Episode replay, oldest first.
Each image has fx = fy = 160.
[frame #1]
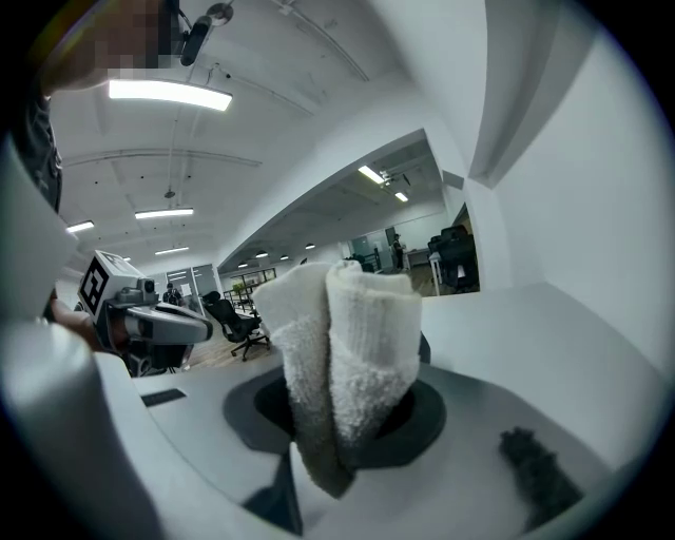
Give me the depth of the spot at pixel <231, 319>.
Close to 1.89 metres.
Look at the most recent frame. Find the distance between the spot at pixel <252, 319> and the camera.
It's roughly 2.15 metres from the lens.
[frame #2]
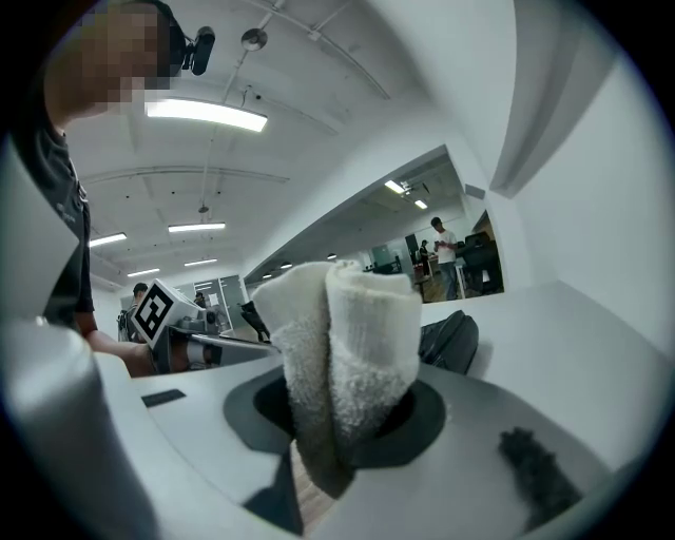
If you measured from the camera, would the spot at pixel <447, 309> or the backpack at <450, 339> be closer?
The backpack at <450, 339> is the nearer one.
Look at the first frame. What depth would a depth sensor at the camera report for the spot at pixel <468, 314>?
0.48 metres or so.
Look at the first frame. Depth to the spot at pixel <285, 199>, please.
The depth is 2.48 metres.
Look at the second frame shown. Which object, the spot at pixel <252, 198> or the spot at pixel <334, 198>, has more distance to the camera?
Looks like the spot at pixel <252, 198>.
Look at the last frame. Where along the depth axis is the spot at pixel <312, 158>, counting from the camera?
That's 2.55 metres.
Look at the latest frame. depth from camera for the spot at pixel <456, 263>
I'd say 2.55 metres.
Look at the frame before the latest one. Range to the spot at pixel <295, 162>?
That's 2.20 metres.
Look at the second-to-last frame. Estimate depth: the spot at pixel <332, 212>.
Close to 5.35 metres.
